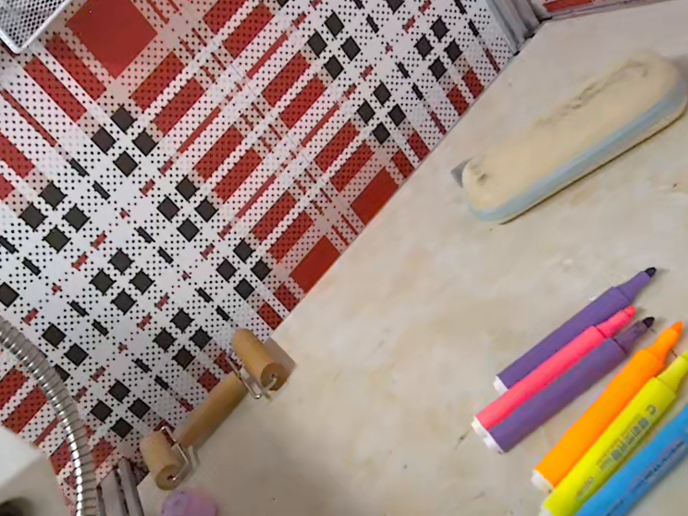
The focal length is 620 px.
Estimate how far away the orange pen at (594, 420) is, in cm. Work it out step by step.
Actual size ≈ 12.5 cm
Opposite edges: (535, 485), (683, 323)
Apparent size = √((683 - 535)² + (485 - 323)²) = 219 px
Distance from the camera = focal length · actual size / apparent size = 620 · 12.5 / 219 = 35.4 cm
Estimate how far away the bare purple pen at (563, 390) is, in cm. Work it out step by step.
Actual size ≈ 12.1 cm
Opposite edges: (490, 447), (653, 322)
Apparent size = √((653 - 490)² + (447 - 322)²) = 205 px
Distance from the camera = focal length · actual size / apparent size = 620 · 12.1 / 205 = 36.6 cm
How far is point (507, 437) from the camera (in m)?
0.397
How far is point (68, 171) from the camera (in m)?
0.681
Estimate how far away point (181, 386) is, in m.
0.778
